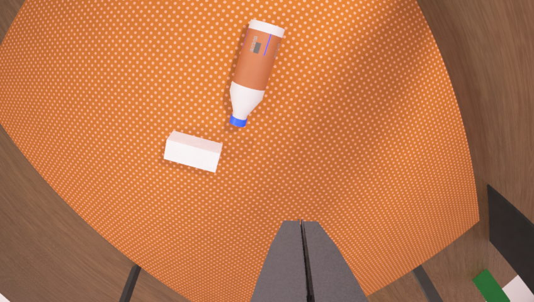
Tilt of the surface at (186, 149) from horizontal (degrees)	1
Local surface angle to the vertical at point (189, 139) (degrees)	0
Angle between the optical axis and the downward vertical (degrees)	25
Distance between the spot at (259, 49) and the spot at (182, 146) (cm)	21.8
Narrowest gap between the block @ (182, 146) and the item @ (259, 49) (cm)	5.9
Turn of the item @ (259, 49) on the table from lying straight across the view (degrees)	72
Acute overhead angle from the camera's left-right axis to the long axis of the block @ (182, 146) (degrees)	18
